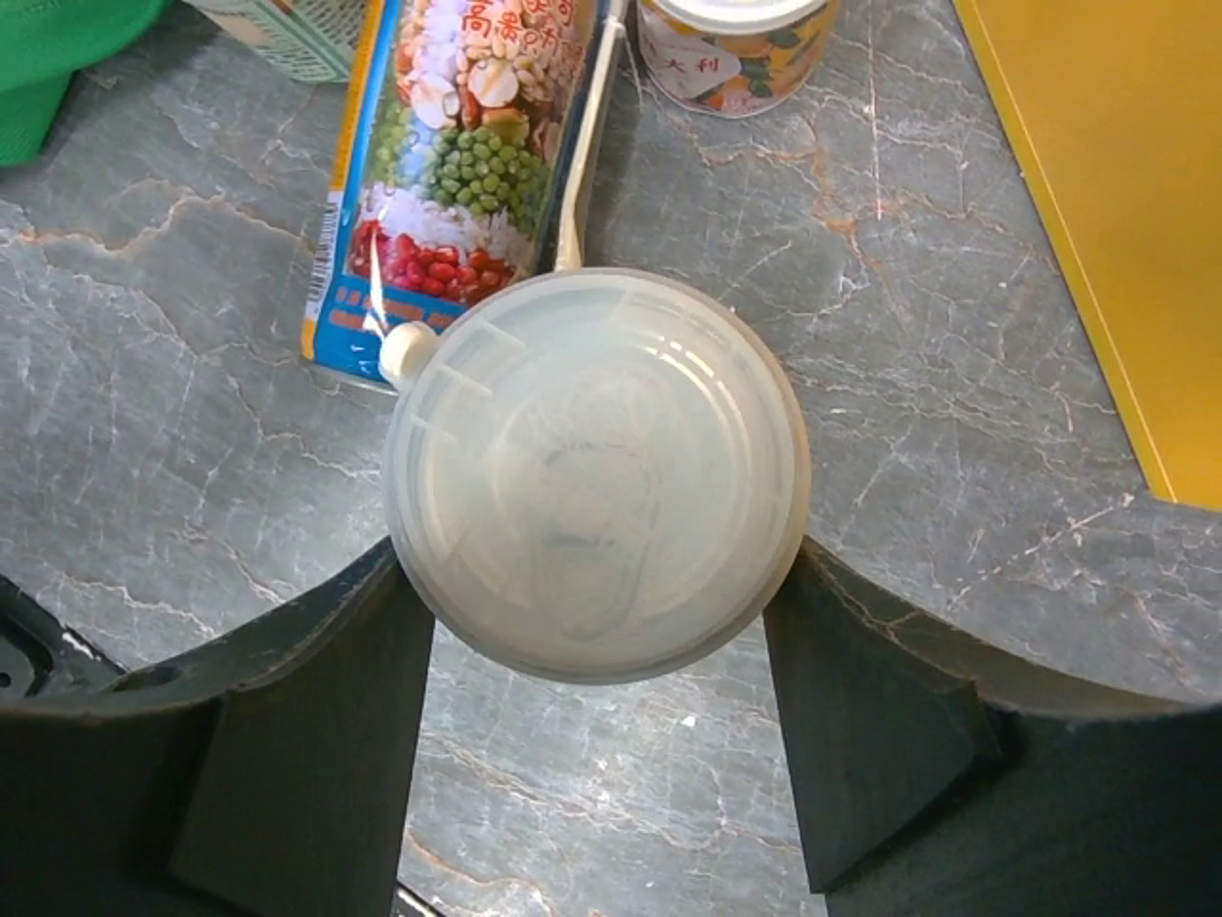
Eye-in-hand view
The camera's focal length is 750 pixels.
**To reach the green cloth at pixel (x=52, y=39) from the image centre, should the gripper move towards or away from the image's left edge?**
Towards.

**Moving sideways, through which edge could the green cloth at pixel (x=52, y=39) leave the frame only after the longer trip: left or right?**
Right.

